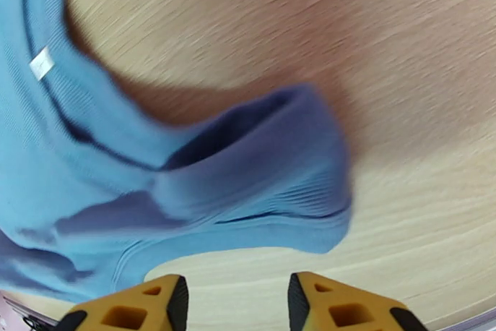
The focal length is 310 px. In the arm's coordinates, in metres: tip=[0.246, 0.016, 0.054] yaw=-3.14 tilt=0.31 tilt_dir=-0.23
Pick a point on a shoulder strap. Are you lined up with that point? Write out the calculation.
Shoulder strap: at (273, 184)
Going straight down, the gripper lands at: (268, 214)
Gap right in the image: about 0.002 m
Gap up in the image: about 0.018 m
Image right, in the arm's axes = (cos(yaw), sin(yaw)) = (cos(-3.14), sin(-3.14)) = (-1.000, -0.002)
Image up, in the arm's axes = (-sin(yaw), cos(yaw)) = (0.002, -1.000)
Move = gap right * image right + gap up * image up = 0.002 * (-1.000, -0.002) + 0.018 * (0.002, -1.000) = (-0.002, -0.018) m
New position = tip + move = (0.246, 0.016) + (-0.002, -0.018) = (0.244, -0.002) m
Distance to move = sqrt((-0.002)^2 + (-0.018)^2) = 0.018 m
Lined up (within 0.02 m)? 0.018 < 0.02, so yes
